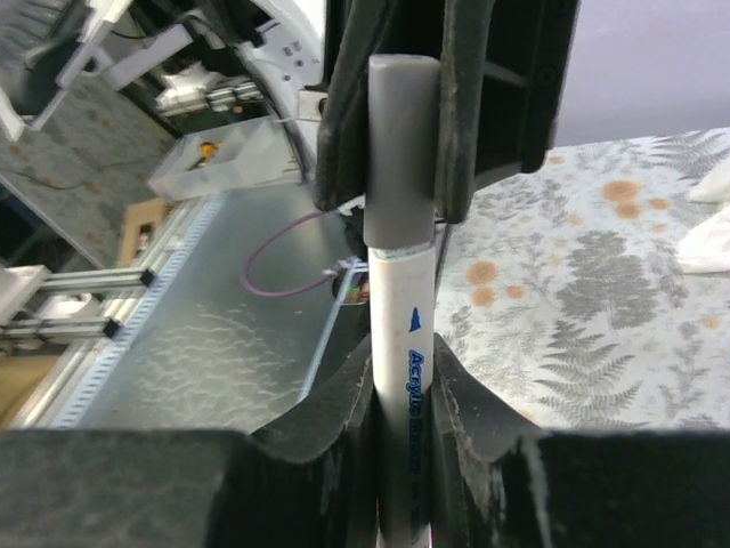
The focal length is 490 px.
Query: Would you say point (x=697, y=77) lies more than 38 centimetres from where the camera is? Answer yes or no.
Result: Yes
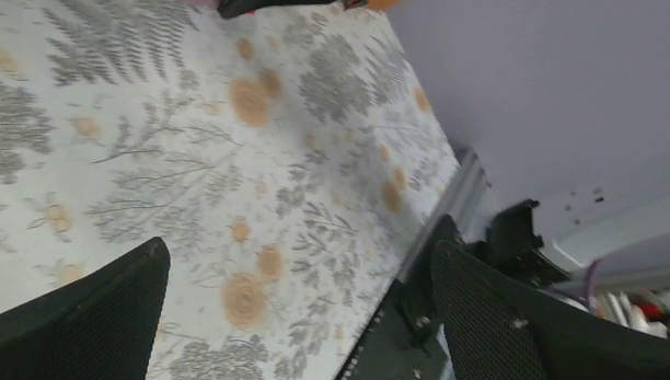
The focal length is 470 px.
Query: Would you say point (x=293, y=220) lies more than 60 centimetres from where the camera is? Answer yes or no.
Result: No
